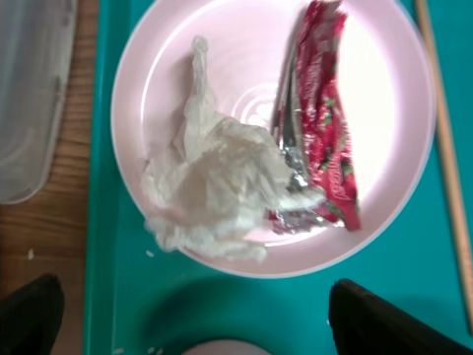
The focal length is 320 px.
The alignment correction needed for the wooden chopstick at (445, 137) in the gripper's frame is 16.1 cm to the right and 0.6 cm up.
Seen from the camera, the teal tray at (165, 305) lies at a depth of 21.5 cm.
Before approaching the teal tray, the arm must first move 2.1 cm to the left and 9.9 cm down.
To be level with the wooden chopstick at (445, 137), the gripper must still advance 12.5 cm.
